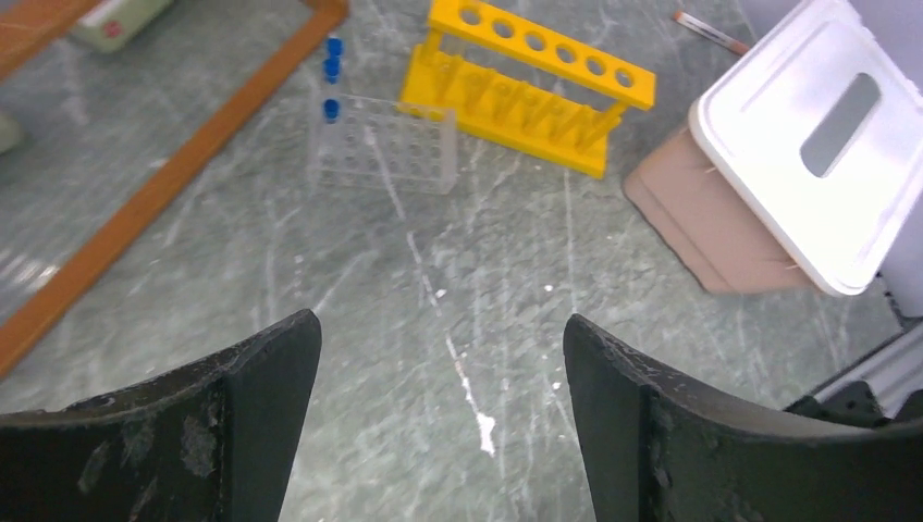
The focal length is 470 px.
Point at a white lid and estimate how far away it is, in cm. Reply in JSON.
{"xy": [805, 122], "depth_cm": 41.4}
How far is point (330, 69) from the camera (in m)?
0.36
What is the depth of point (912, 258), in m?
0.64
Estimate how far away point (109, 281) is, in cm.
35.6
